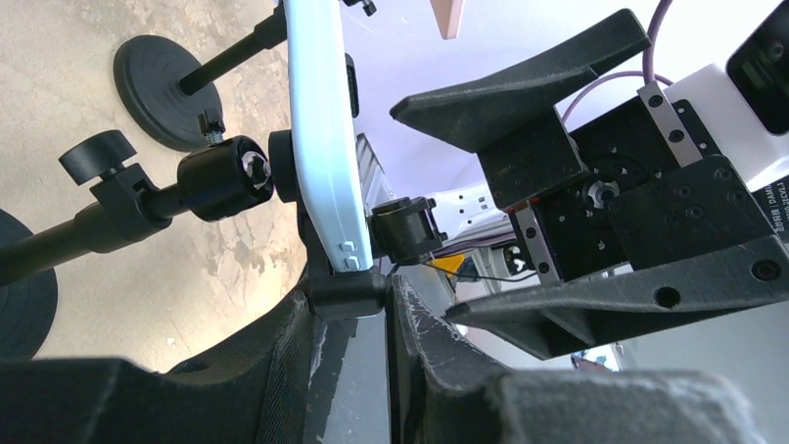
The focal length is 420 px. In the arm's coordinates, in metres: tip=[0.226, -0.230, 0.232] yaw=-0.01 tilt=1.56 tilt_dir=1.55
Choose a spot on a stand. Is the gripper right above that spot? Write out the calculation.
Stand: at (164, 85)
Spot straight below the gripper: (6, 390)
Offset right in the picture ≈ -0.020 m (measured parallel to the ground, though from here the point appears right of the landing spot)
Offset up in the picture ≈ 0.260 m
Picture right, in the arm's axes = (cos(yaw), sin(yaw)) = (cos(-0.01), sin(-0.01)) = (1.000, -0.010)
Picture up, in the arm's axes = (-sin(yaw), cos(yaw)) = (0.010, 1.000)
Move = offset right × picture right + offset up × picture up = -0.020 × (1.000, -0.010) + 0.260 × (0.010, 1.000) = (-0.017, 0.260) m
Target = tip + move = (0.226, -0.230) + (-0.017, 0.260) = (0.209, 0.030) m
Distance to move = √((-0.017)² + 0.260²) = 0.261 m
Lined up (within 0.02 m)? 0.261 ≥ 0.02, so no
